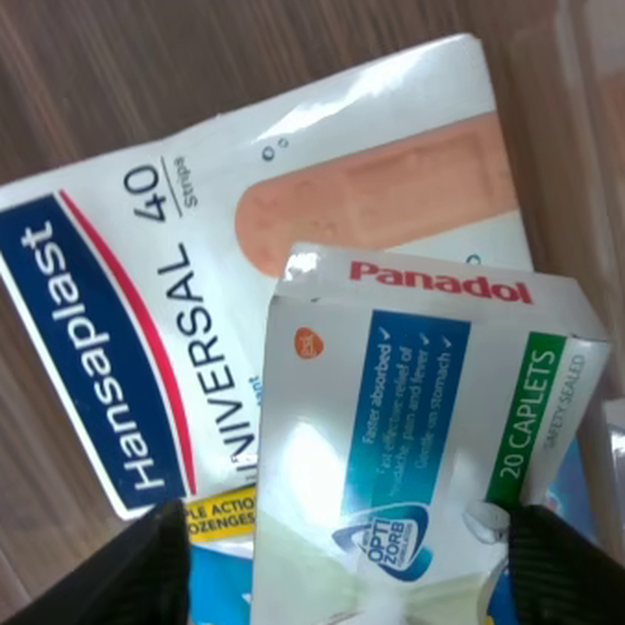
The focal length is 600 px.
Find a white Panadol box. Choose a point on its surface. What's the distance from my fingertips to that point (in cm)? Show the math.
Where the fingertips would meet: at (362, 530), depth: about 9.5 cm
White Panadol box: at (433, 357), depth: about 8.8 cm
Ahead = object depth - fingertip depth = 8.8 - 9.5 = -0.7 cm
Right of the fingertips: about 1.0 cm
Down from the fingertips: about -2.8 cm
Total distance = sqrt(ahead^2 + right^2 + down^2) = sqrt((-0.7)^2 + 1.0^2 + (-2.8)^2) = 3.1 cm
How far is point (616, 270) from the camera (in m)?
0.155
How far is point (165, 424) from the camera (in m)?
0.129
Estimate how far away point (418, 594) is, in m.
0.106
